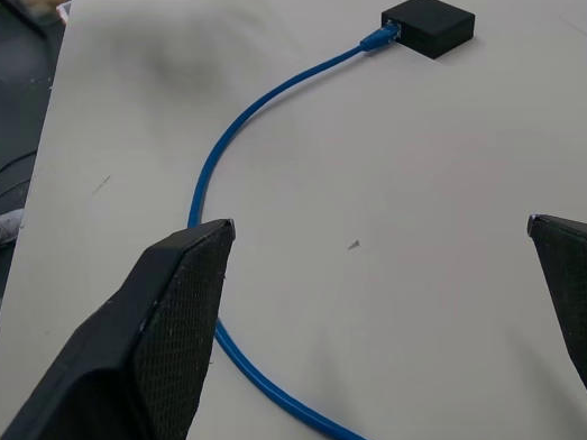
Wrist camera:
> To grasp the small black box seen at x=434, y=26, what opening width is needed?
6.1 cm
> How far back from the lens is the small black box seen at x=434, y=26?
30.4 cm
